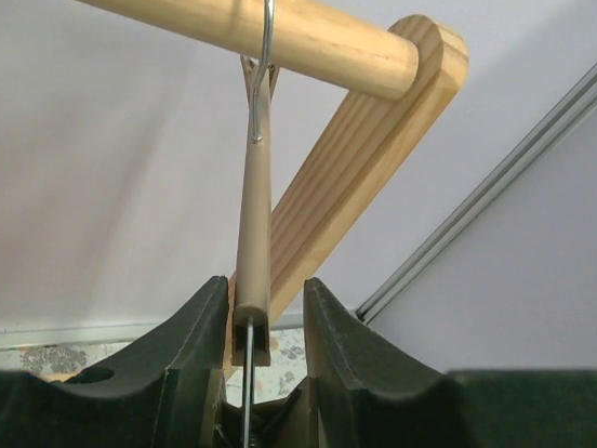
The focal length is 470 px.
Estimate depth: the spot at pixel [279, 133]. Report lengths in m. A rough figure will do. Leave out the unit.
0.54

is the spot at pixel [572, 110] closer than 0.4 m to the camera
no

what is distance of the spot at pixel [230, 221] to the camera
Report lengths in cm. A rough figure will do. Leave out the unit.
62

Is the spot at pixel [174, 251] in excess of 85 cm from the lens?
no

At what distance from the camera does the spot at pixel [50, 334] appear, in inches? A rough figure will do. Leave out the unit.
24

